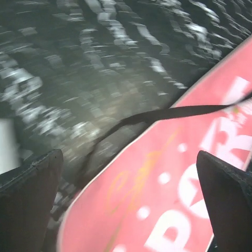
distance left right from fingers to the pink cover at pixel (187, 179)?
Approximately 9.8cm to the right.
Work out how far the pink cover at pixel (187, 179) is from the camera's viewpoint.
Roughly 39.4cm.
